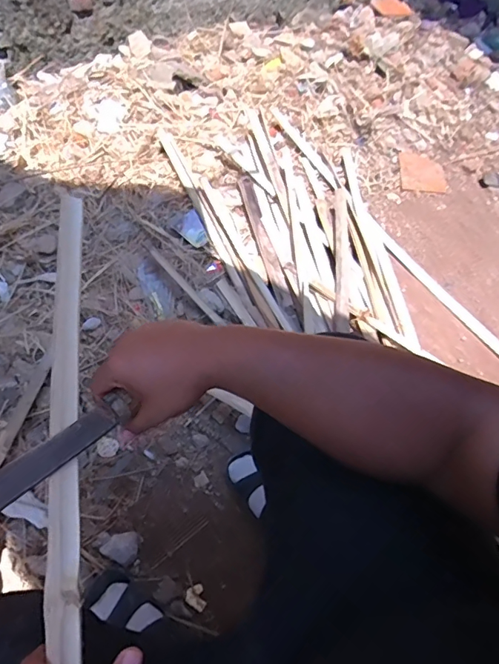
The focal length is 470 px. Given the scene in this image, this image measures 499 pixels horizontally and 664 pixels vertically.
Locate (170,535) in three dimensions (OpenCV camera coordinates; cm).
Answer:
(-13.1, 33.6, 78.3)

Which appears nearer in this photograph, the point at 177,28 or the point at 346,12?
the point at 177,28

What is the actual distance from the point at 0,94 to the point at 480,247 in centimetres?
137.3

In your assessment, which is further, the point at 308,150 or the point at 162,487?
the point at 308,150

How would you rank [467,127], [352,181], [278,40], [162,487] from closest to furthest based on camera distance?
[162,487]
[352,181]
[467,127]
[278,40]

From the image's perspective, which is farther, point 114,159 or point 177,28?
point 177,28

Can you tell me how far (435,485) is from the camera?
0.35m

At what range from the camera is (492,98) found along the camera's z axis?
1.52 metres

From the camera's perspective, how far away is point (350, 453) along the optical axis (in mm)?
375

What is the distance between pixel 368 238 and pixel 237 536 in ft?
2.35

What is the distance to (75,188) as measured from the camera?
3.775 ft

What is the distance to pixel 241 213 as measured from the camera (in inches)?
44.57

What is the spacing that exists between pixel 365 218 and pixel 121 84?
0.83m

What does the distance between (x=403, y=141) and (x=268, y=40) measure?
2.185 ft

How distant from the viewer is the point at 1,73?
1.36 m

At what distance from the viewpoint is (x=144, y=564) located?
2.462ft

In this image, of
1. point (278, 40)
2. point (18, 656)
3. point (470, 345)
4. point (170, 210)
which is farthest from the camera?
point (278, 40)

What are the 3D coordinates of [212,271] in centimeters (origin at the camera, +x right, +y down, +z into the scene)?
(-8.3, -13.5, 105.0)

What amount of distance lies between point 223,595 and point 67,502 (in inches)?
18.15

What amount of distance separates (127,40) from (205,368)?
1.51 metres

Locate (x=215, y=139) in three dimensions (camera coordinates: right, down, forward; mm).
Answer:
(-92, -518, 1261)

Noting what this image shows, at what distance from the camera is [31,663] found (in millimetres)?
335

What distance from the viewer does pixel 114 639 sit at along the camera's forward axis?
426mm
